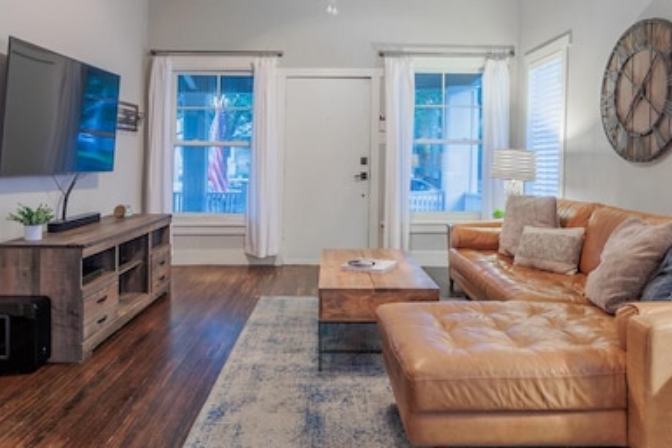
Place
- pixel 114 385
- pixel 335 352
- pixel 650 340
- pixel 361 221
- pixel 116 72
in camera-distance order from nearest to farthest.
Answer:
pixel 650 340, pixel 114 385, pixel 335 352, pixel 116 72, pixel 361 221

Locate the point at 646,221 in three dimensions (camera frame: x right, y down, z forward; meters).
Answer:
(1.66, -0.03, 2.68)

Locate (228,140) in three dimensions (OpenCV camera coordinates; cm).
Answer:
(-117, -92, 517)

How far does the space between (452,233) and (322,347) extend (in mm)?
1694

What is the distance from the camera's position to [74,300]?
2715mm

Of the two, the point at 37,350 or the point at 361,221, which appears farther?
the point at 361,221

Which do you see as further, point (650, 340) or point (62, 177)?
point (62, 177)

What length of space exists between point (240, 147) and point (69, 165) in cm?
208

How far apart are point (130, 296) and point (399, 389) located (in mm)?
2507

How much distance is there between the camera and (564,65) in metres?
4.07

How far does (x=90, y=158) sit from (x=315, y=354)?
2268 millimetres

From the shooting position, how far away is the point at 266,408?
2299 millimetres

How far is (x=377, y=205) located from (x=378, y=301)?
271cm

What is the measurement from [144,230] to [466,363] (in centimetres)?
272

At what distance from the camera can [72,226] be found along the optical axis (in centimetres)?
329

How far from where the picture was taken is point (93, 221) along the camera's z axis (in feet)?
11.9

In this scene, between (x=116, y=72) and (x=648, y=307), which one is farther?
(x=116, y=72)

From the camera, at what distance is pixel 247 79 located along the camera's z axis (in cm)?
510

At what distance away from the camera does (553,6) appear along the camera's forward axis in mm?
4208

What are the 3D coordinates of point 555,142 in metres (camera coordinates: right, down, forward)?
(1.96, -0.75, 4.38)

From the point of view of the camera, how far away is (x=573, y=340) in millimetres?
1931

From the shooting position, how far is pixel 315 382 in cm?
258

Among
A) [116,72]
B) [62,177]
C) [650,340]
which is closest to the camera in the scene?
[650,340]
